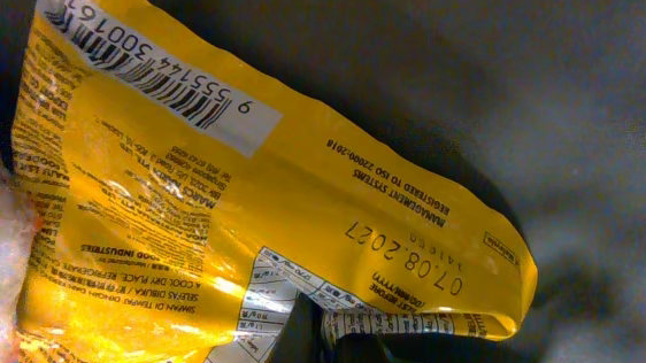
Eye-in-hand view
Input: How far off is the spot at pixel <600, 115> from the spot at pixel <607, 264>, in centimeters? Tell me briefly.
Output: Somewhere around 3.5 cm.
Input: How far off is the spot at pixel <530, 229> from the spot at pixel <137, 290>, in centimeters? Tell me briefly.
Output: Somewhere around 9.7 cm.
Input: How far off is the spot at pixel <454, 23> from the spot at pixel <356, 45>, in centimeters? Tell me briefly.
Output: Somewhere around 2.1 cm.
